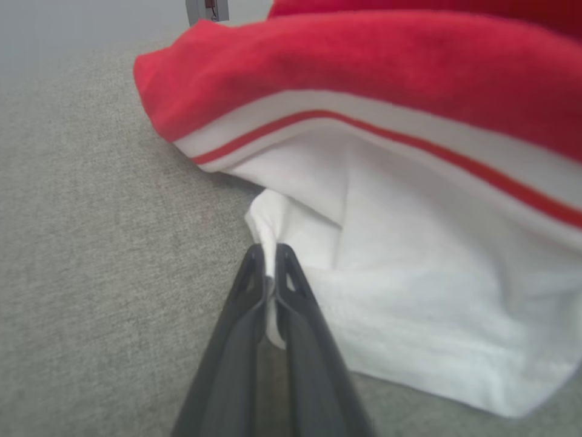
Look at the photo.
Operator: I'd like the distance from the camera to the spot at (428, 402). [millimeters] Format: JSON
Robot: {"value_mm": 81}
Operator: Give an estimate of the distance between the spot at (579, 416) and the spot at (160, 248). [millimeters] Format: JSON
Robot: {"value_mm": 140}
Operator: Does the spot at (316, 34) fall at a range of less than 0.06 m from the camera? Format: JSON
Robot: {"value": false}
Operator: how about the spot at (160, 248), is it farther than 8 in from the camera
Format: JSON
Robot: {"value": false}
